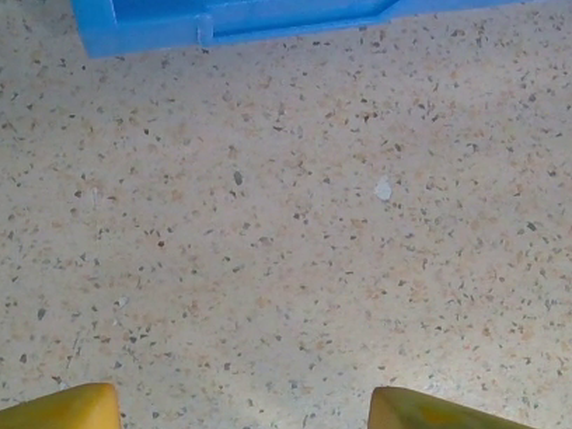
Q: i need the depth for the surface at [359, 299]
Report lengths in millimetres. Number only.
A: 238
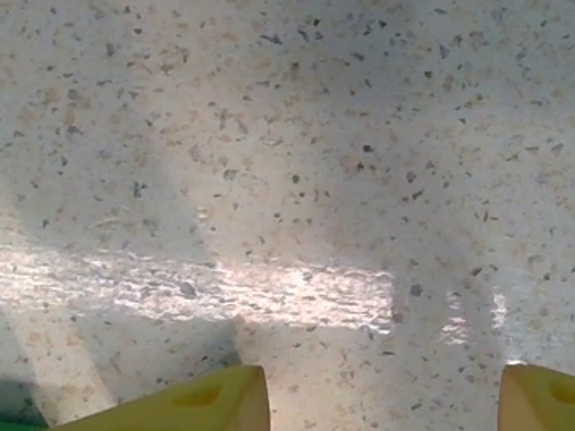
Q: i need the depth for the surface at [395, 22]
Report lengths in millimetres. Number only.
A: 155
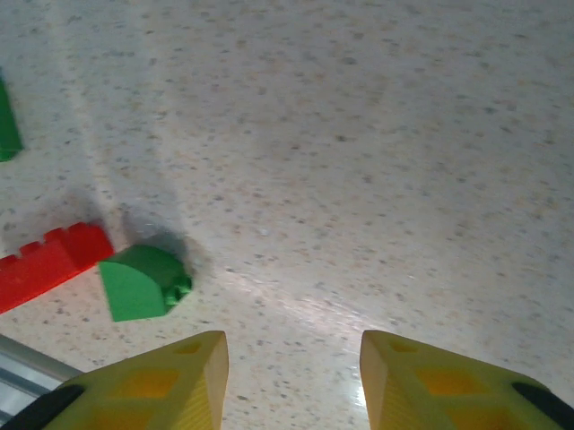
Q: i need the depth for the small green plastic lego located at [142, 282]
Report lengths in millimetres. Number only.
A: 165
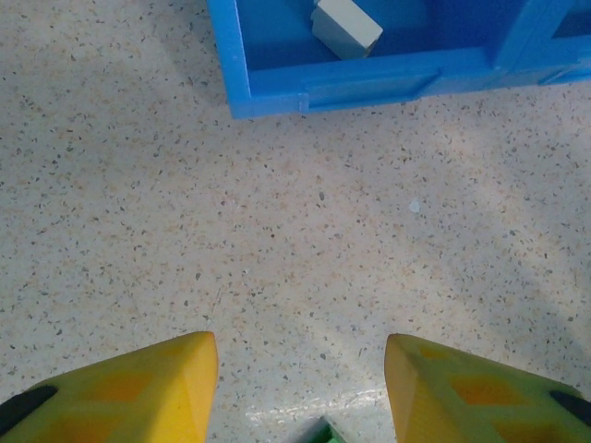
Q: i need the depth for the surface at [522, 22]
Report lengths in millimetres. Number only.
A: 168
